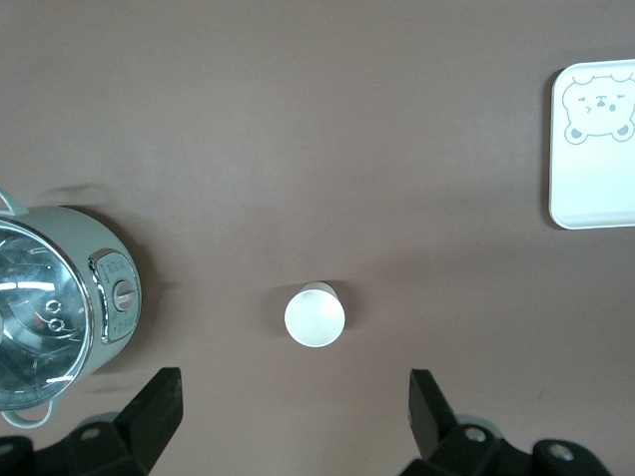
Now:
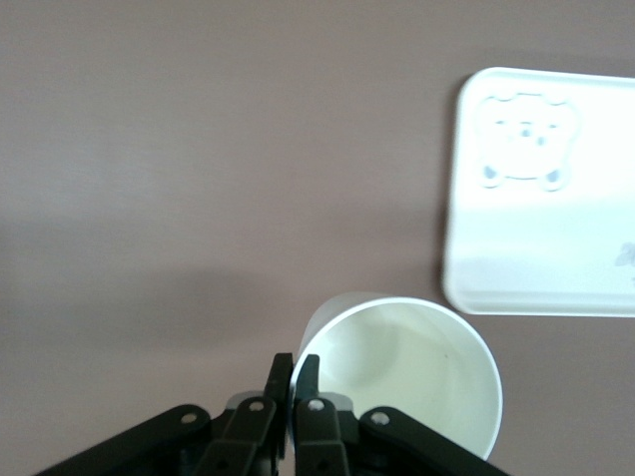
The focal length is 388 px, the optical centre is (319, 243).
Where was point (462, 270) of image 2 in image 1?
[562, 201]
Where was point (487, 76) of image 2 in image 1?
[572, 69]
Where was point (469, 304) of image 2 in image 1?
[570, 223]
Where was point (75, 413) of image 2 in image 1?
hidden
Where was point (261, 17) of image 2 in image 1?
[419, 54]
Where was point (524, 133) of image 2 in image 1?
[600, 104]
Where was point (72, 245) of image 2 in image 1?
[314, 208]
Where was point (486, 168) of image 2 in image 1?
[574, 131]
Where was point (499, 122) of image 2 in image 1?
[581, 99]
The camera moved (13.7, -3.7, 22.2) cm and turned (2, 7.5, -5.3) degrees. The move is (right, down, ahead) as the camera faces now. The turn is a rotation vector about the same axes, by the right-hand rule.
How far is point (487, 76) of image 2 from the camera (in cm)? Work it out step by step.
Match in image 1: (572, 69)
Lens distortion: small
Without the rotation = (572, 69) rotated by (-2, -7.5, 5.3) degrees = (515, 117)
Shift in y = 117 - 76 = 41 px
Pixels from centre = 117 - 243 = -126 px
Depth = (focal length * move down - pixels from centre * move ahead) / shift = (388 * (-3.7) - (-126) * 22.2) / 41 = (-1435.6 - (-2797.2)) / 41 = 1361.6 / 41 = 33.2 cm
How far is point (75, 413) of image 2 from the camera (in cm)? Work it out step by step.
Match in image 1: hidden, so can't triangulate
Estimated depth ~ 34.8 cm
